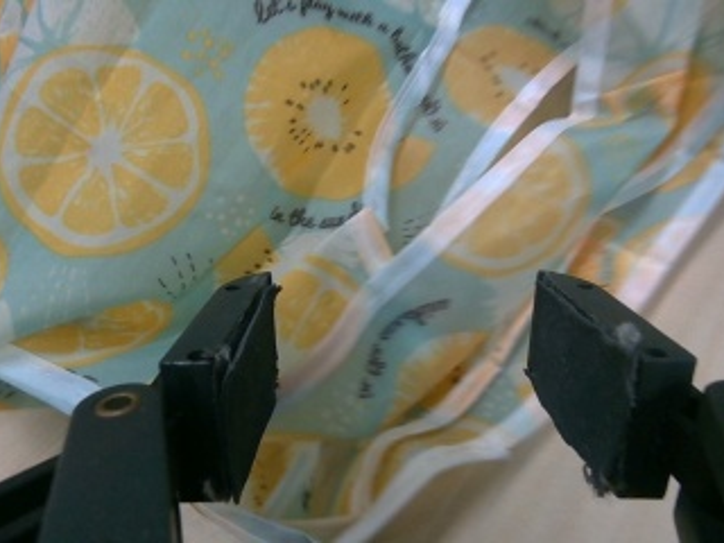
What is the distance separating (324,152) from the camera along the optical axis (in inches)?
5.80

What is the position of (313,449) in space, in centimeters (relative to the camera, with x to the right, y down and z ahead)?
(-1.2, 4.4, 12.1)

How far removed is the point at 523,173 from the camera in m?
0.143

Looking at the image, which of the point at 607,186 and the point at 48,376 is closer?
the point at 48,376

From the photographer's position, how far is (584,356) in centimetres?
7.7

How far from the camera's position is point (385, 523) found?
122mm

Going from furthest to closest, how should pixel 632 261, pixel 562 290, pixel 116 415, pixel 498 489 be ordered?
pixel 632 261 → pixel 498 489 → pixel 562 290 → pixel 116 415

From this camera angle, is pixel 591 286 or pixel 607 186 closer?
pixel 591 286

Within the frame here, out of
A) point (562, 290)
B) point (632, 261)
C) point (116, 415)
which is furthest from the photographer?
point (632, 261)

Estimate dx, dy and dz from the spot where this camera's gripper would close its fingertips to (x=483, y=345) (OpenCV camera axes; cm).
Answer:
(2.4, 1.4, 2.8)

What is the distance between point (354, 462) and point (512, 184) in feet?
0.290

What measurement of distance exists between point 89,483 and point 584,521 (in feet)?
0.407

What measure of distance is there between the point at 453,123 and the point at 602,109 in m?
0.050

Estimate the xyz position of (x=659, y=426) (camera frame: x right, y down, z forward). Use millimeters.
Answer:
(40, 21, 66)

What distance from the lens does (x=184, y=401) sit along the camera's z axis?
0.068m

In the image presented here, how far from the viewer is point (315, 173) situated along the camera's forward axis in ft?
0.481

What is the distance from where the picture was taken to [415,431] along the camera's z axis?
13.9cm

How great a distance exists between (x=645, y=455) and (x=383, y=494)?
71 millimetres

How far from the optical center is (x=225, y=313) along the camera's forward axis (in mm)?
82

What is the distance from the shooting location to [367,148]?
152mm

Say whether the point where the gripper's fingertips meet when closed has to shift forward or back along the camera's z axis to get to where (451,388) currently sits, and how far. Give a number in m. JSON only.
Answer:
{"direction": "forward", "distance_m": 0.030}

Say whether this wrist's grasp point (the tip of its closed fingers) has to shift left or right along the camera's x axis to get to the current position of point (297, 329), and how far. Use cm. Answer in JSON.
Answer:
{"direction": "left", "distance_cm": 2.6}

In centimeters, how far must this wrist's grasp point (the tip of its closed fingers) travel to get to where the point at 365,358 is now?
2.8

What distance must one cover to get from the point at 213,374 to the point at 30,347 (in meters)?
0.063

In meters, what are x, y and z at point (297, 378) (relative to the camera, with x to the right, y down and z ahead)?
(-0.015, 0.025, 0.113)

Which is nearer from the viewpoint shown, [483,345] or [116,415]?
[116,415]

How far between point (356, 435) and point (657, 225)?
0.400 ft
